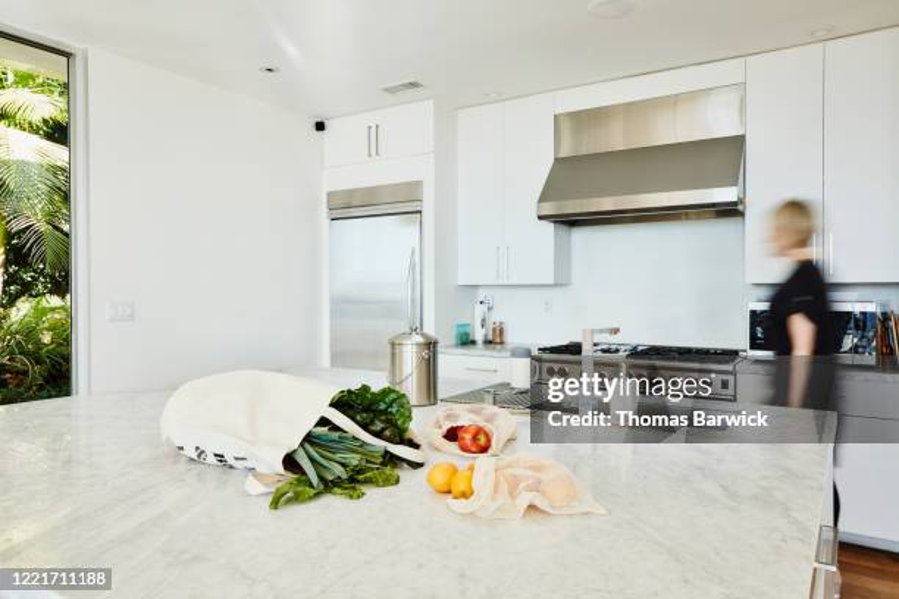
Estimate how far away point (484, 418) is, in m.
1.501
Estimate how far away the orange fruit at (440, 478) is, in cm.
110.1
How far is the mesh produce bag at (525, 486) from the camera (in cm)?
103.2
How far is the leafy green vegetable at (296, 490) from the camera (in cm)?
106.6
